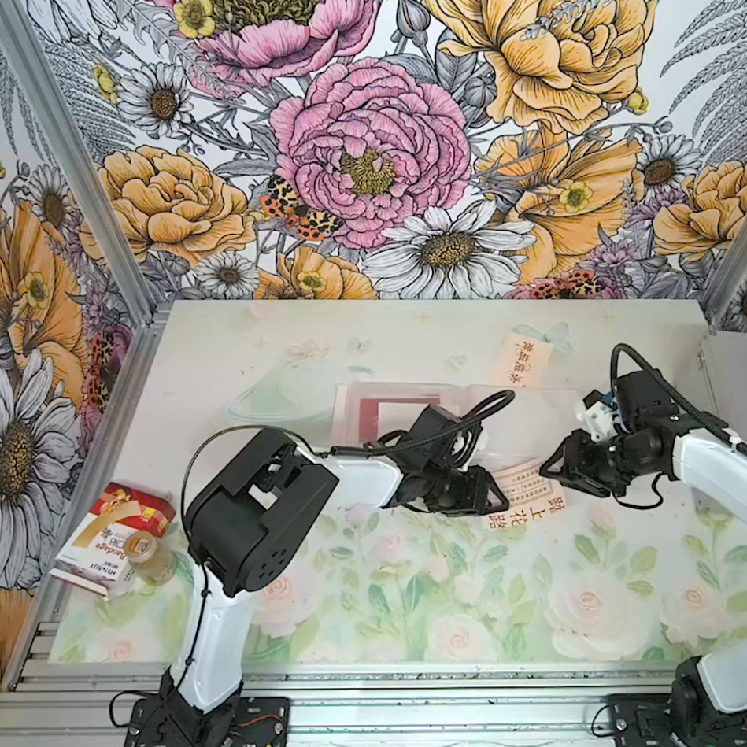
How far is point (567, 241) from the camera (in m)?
1.164
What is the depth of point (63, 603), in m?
0.875
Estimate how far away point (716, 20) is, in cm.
86.3
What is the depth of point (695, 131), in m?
0.991
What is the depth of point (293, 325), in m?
1.225
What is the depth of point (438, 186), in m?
1.064
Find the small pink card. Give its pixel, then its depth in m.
(522, 360), 1.155 m
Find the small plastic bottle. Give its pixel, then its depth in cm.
(146, 560), 80.8 cm
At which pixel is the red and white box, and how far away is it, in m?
(93, 557), 0.855 m
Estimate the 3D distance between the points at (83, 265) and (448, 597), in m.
0.835
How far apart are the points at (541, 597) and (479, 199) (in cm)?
67.4
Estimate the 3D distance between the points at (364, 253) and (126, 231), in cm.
45.2
